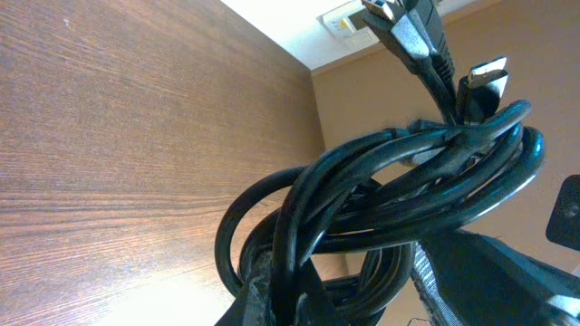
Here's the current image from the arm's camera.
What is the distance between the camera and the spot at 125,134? 0.35 meters
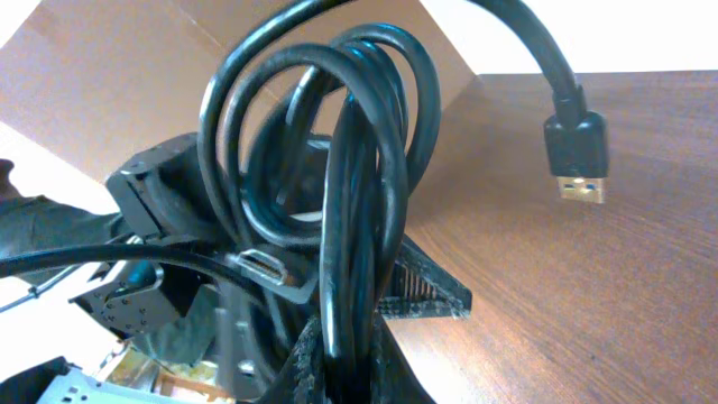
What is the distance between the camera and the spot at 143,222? 0.24 meters
